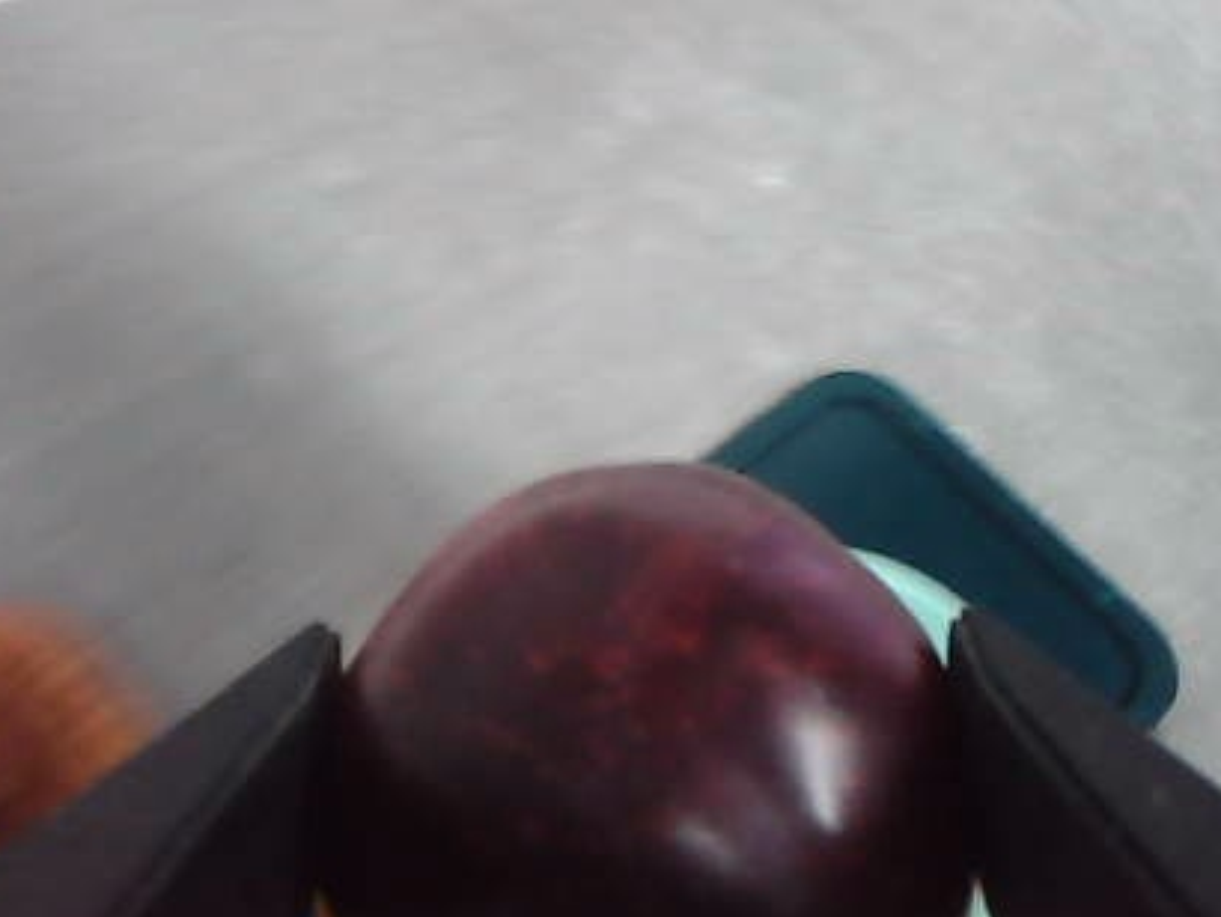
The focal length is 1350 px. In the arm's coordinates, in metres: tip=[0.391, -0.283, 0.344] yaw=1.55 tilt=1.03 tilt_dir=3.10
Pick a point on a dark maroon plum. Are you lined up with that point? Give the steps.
Dark maroon plum: at (650, 733)
Spot straight below the gripper: (662, 657)
Offset right in the picture ≈ -0.002 m
Offset up in the picture ≈ -0.015 m
Picture right, in the arm's axes = (cos(yaw), sin(yaw)) = (cos(1.55), sin(1.55)) = (0.021, 1.000)
Picture up, in the arm's axes = (-sin(yaw), cos(yaw)) = (-1.000, 0.021)
Move = offset right * picture right + offset up * picture up = -0.002 * (0.021, 1.000) + (-0.015) * (-1.000, 0.021) = (0.015, -0.002) m
Goal = tip + move = (0.391, -0.283) + (0.015, -0.002) = (0.406, -0.285) m
Length of the move = sqrt(0.015^2 + (-0.002)^2) = 0.015 m
Lined up (within 0.02 m)? 0.015 < 0.02, so yes
